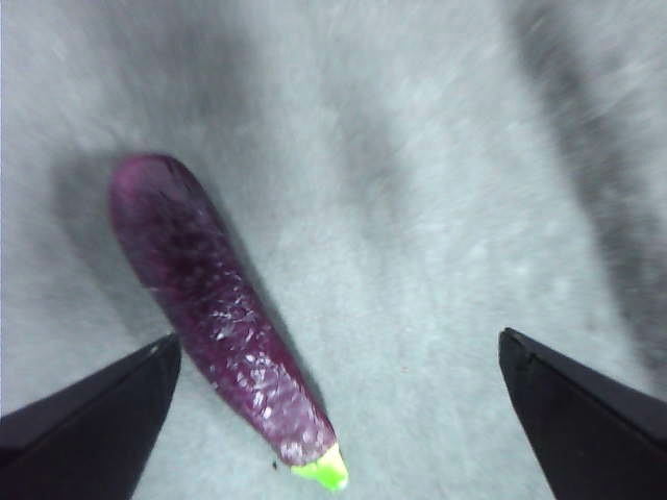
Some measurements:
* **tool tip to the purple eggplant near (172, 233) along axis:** 2.6 in.
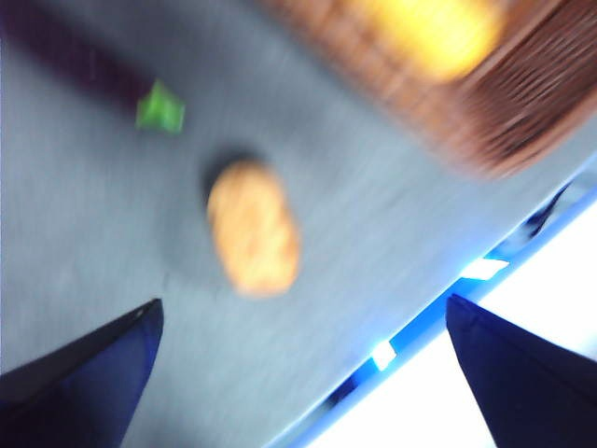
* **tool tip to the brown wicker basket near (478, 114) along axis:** 8.8 in.
